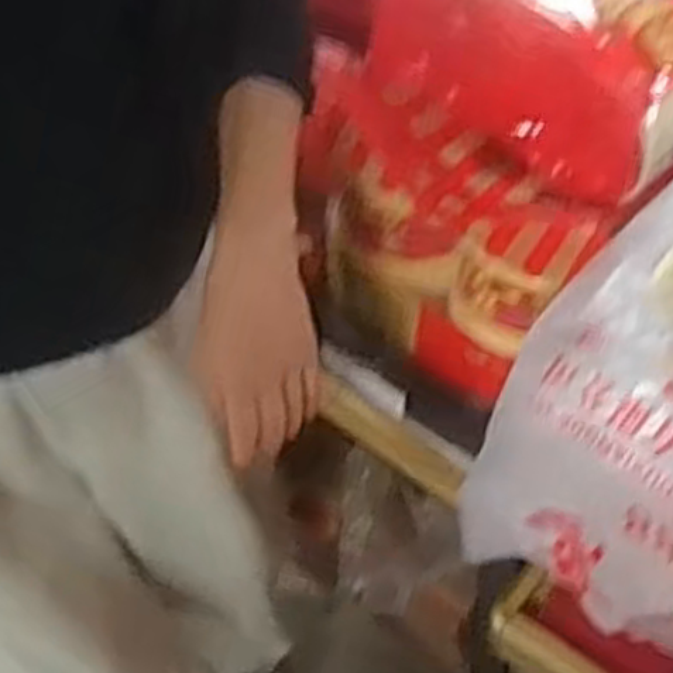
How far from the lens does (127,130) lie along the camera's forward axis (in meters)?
0.692

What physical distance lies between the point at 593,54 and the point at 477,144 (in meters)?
0.144

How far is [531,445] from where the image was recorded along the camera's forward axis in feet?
2.094

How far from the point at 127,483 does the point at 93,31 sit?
39.7 centimetres

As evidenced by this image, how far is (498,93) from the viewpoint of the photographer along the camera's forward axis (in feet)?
2.538

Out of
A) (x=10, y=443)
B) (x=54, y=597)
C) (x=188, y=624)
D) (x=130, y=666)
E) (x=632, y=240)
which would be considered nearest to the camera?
(x=632, y=240)

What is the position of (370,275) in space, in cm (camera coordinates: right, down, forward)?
(2.8, -4.7, 86.4)

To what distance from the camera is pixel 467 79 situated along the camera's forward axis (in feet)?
2.564

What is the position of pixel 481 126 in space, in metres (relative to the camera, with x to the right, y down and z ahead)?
(0.109, -0.154, 0.805)

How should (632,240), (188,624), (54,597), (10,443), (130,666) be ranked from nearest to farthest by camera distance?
(632,240) < (10,443) < (54,597) < (130,666) < (188,624)

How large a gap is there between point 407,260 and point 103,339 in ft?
0.792

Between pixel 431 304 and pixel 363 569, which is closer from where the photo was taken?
pixel 431 304

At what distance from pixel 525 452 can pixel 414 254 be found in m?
0.237

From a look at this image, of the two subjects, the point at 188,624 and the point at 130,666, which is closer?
the point at 130,666

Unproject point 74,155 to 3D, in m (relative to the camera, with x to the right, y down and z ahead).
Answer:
(-0.158, -0.107, 0.682)

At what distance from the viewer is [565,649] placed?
820 millimetres

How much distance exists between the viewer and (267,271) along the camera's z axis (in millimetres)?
704

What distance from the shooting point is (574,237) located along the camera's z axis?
740mm

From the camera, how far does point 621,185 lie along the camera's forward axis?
2.436 feet

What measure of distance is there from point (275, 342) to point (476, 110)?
235 millimetres

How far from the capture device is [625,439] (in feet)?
1.893

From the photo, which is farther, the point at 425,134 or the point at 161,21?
the point at 425,134

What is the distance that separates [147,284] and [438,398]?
25.7 centimetres
